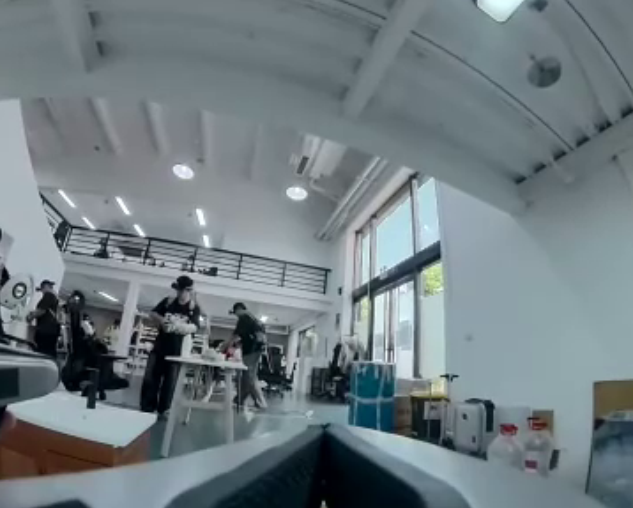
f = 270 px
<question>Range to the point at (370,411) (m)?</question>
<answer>It's 2.747 meters away.</answer>
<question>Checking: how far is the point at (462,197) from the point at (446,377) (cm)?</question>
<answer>Close to 234.5 centimeters.</answer>
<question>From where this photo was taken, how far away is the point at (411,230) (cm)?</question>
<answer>498.1 centimeters.</answer>
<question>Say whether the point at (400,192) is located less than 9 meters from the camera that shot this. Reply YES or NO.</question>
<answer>YES</answer>
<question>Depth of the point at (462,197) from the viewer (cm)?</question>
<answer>Estimated at 332.2 centimeters.</answer>
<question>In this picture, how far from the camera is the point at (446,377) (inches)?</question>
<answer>92.0 inches.</answer>
